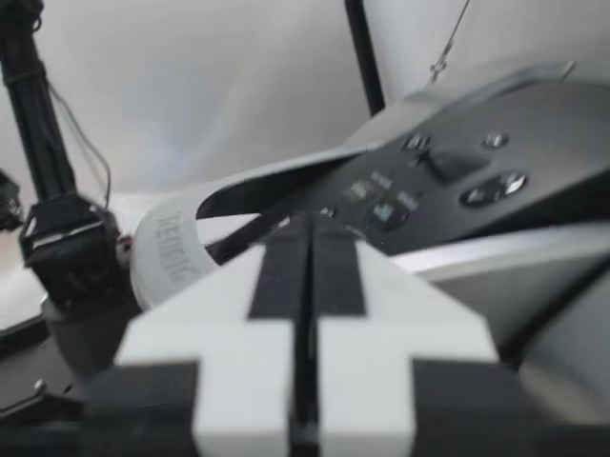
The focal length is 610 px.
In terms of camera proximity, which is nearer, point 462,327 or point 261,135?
point 462,327

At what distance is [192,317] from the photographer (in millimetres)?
74

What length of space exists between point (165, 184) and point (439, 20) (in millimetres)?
517

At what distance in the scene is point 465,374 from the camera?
6.3 cm

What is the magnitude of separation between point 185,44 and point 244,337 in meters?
0.826

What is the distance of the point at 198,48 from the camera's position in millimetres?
833

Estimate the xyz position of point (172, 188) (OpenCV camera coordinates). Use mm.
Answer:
(-206, -77, 967)

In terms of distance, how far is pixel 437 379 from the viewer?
0.062m

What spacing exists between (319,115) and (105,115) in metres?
0.323

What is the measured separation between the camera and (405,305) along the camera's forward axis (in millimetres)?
76

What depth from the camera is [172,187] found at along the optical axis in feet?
3.176

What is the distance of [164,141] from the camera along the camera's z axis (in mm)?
923

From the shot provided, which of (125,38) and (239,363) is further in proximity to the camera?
(125,38)

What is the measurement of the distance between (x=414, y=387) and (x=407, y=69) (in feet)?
2.374

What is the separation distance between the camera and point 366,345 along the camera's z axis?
0.068m

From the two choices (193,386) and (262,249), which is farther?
(262,249)

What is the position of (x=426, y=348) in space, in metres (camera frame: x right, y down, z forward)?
(0.014, 0.012, 0.067)
